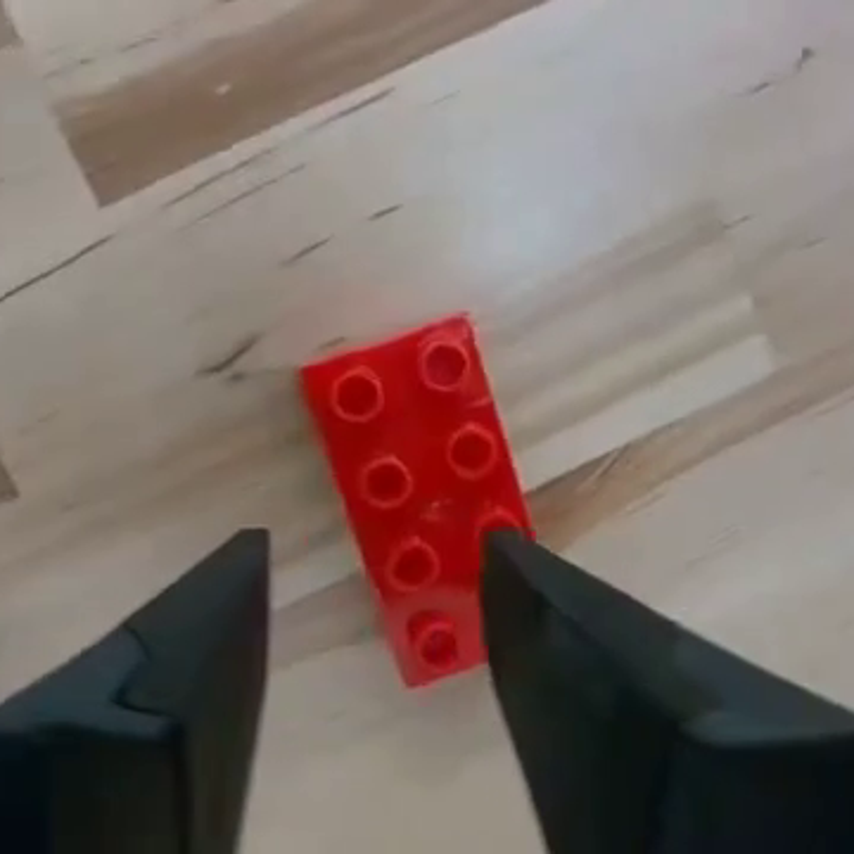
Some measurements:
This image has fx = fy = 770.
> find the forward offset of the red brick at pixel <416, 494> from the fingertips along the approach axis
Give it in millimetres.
38 mm
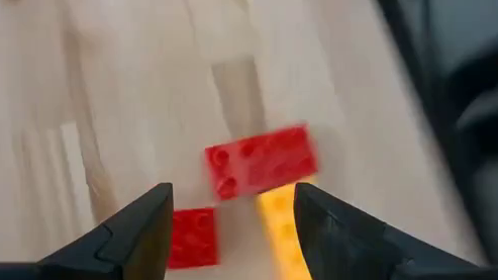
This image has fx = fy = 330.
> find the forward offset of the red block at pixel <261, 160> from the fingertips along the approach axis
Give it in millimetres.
80 mm
